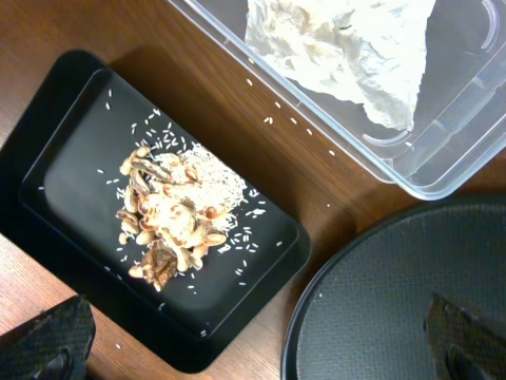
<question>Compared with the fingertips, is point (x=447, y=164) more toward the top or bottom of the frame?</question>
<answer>top</answer>
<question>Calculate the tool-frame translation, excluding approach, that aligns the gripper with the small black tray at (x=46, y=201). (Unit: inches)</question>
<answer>8.7 in left, then 3.6 in down</answer>
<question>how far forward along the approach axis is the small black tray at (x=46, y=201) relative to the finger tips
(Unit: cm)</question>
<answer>23.6 cm</answer>
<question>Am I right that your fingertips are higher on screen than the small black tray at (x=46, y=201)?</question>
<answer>no</answer>
